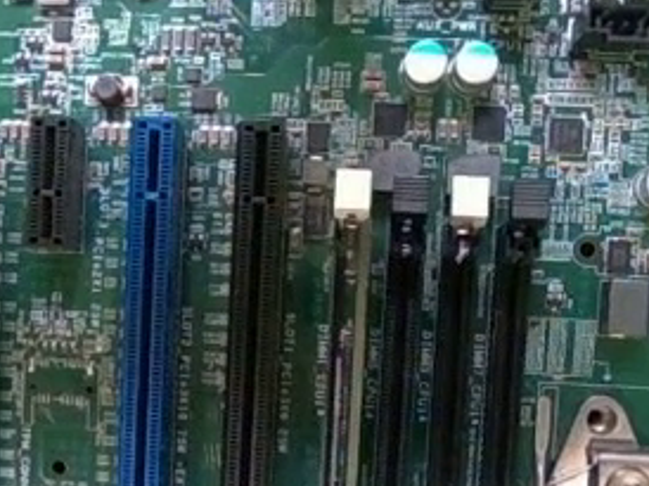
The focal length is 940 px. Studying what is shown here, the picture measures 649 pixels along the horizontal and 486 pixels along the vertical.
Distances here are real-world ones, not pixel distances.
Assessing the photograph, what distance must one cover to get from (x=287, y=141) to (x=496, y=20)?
46 mm

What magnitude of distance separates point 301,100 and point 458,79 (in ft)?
0.099

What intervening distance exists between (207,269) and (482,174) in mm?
56

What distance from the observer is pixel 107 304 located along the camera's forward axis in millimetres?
186

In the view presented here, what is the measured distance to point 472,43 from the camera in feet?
0.588

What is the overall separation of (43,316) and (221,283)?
3.7cm

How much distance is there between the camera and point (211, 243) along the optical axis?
0.610 feet

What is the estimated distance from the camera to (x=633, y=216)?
7.22 inches

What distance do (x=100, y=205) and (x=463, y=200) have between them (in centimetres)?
7.2

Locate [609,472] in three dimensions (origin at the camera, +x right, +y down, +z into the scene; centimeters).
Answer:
(5.4, 4.3, 17.5)

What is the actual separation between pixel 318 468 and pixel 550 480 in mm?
45

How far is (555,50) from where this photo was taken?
187 mm

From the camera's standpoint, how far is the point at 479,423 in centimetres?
17.9

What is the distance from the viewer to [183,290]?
0.609 ft

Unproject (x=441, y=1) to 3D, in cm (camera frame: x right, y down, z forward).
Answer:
(2.2, -4.5, 18.8)

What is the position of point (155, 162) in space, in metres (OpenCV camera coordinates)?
(-0.033, -0.015, 0.181)

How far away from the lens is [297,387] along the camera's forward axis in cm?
18.3

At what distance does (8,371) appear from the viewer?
0.186 m
